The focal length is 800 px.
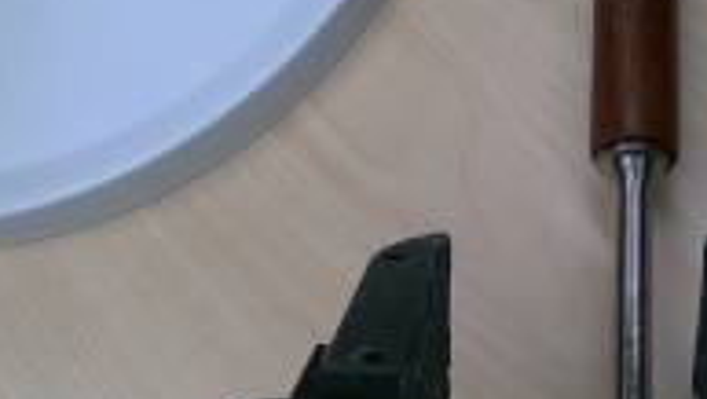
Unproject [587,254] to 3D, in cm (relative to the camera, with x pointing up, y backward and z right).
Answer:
(-1.1, -15.5, 4.7)

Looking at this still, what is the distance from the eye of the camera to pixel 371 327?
0.079m

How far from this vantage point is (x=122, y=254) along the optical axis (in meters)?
0.188

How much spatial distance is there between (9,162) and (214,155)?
0.153 ft

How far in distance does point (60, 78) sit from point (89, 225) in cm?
3.6

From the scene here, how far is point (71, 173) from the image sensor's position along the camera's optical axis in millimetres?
187

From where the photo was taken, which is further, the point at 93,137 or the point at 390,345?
the point at 93,137

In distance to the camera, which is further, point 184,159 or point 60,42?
point 60,42

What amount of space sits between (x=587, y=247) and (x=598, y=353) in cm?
2.2

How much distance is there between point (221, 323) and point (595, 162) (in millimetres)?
85

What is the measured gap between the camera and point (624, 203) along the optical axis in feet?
0.474

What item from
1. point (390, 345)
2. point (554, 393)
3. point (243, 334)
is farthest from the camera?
point (243, 334)

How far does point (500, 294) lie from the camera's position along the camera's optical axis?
15.8 centimetres

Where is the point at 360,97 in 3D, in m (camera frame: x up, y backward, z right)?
(0.023, -0.187, 0.003)

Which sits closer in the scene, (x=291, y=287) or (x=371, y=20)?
(x=291, y=287)

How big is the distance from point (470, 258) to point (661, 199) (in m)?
0.041

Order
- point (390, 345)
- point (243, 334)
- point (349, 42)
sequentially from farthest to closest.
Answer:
point (349, 42), point (243, 334), point (390, 345)

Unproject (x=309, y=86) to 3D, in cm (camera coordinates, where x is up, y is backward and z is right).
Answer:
(2.6, -18.9, -0.9)

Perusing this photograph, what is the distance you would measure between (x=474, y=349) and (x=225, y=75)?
8.3cm

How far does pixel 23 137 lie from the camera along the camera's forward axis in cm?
19.7

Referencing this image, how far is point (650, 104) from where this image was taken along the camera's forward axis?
5.77 inches

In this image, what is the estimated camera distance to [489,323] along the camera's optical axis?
156mm

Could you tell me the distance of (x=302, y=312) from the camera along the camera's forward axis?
0.555ft
